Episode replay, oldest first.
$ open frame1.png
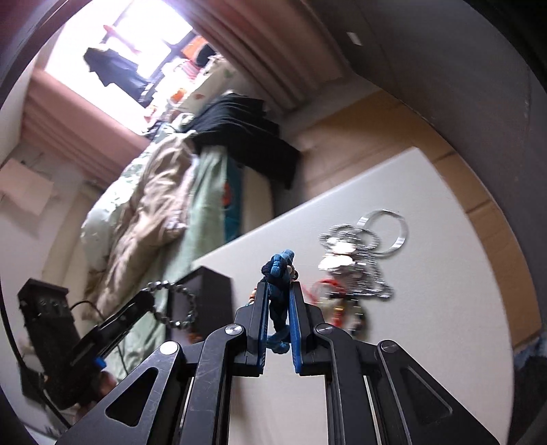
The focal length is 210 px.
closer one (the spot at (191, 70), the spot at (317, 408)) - The spot at (317, 408).
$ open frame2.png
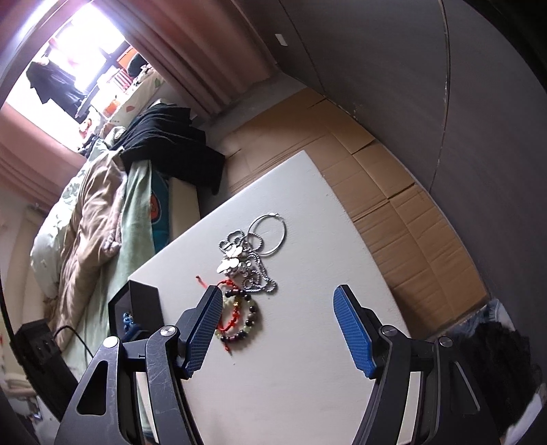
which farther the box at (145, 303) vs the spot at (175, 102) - The spot at (175, 102).
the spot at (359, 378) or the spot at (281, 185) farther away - The spot at (281, 185).
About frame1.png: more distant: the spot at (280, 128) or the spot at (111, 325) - The spot at (280, 128).
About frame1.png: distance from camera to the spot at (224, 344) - 2.7 in.
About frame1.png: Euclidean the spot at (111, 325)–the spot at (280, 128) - 59.6 in.
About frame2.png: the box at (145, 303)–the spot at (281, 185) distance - 10.6 in.
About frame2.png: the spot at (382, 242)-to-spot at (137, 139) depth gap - 3.8 in.
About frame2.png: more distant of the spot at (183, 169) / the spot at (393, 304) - The spot at (183, 169).
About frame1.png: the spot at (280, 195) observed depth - 41.2 in.
